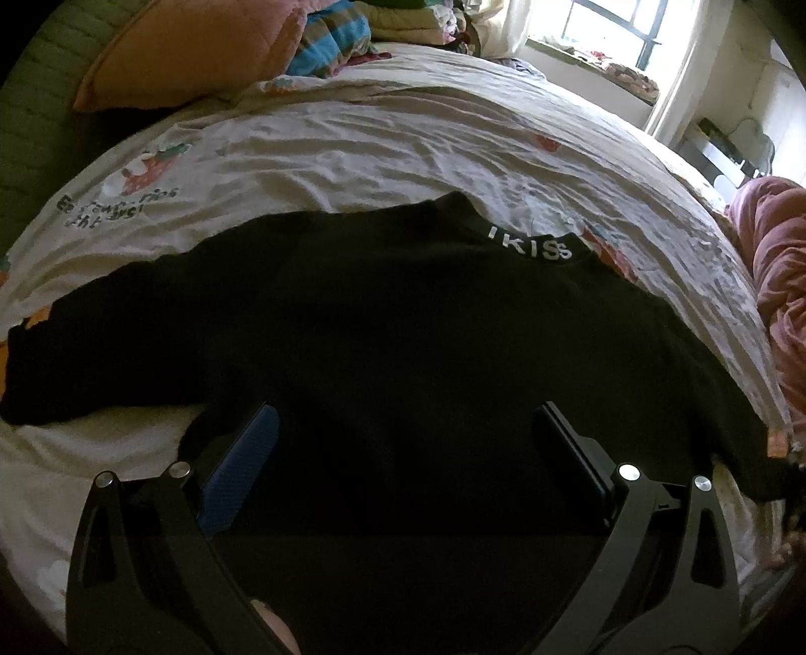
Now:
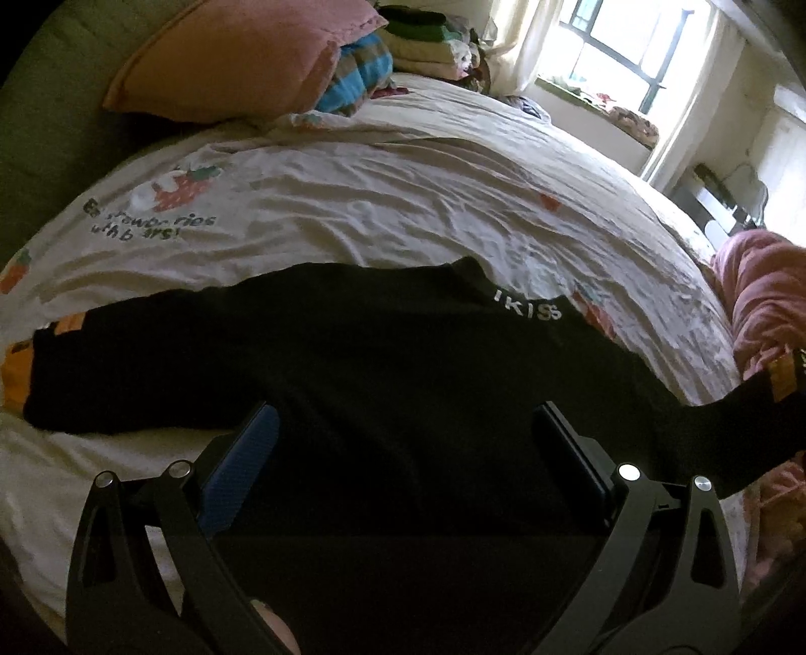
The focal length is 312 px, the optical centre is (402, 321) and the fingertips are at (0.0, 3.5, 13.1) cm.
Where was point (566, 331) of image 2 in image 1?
[579, 274]
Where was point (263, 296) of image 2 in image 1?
[222, 258]
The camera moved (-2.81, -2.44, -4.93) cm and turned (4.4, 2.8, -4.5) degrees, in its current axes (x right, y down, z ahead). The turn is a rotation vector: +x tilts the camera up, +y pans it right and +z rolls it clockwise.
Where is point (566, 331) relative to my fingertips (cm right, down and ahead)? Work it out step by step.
Match in image 1: (579, 274)
Lens distortion: too large to triangulate
Estimated depth ≈ 31.3 cm
Right of the camera ≈ 18.3 cm
Down from the camera ≈ 1.1 cm
From the fingertips = (right, down, depth) - fingertips = (18.3, 1.1, 31.3) - (0.0, 3.5, 13.1) = (18.3, -2.4, 18.2) cm
Would closing now pinch that exact spot? no
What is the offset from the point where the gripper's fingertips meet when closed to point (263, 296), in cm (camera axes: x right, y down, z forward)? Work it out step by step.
Match in image 1: (222, 258)
Lens distortion: too large to triangulate
Estimated depth ≈ 25.0 cm
Right of the camera ≈ -12.0 cm
Down from the camera ≈ -2.2 cm
From the fingertips = (right, down, depth) - fingertips = (-12.0, -2.2, 25.0) - (0.0, 3.5, 13.1) = (-12.0, -5.7, 11.9) cm
Would closing now pinch that exact spot? no
